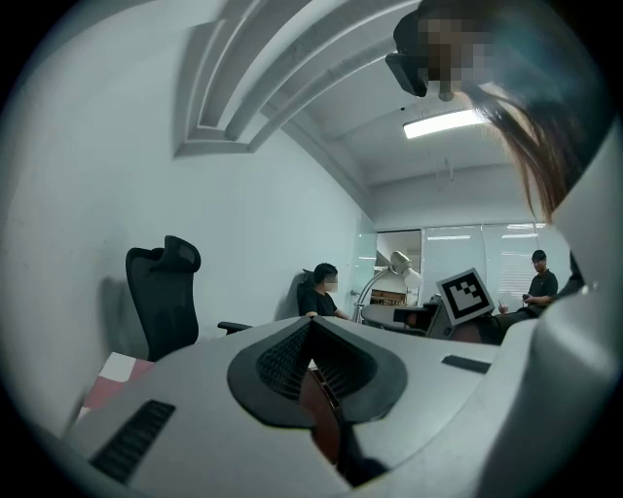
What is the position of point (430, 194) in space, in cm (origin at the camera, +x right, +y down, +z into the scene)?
(243.3, -107.1, 240.0)

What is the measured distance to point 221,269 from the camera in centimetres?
97.2

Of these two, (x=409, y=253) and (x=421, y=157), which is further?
(x=409, y=253)

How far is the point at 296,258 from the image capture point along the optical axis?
4.843ft

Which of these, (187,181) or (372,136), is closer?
(187,181)

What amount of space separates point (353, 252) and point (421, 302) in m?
1.475

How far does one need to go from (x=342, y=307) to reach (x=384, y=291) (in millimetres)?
2046

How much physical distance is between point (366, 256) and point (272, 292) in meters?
1.957

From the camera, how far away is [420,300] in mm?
2088

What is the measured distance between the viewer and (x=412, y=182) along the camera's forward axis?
272.0 centimetres

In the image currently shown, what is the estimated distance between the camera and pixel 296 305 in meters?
1.451

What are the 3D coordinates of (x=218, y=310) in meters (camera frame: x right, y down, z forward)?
(-0.673, 0.470, 0.928)

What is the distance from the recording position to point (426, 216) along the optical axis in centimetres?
238.3

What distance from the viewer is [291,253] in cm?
143.3

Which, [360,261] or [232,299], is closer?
[232,299]

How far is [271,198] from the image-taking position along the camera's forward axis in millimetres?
1286

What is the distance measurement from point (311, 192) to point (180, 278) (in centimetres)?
150.9
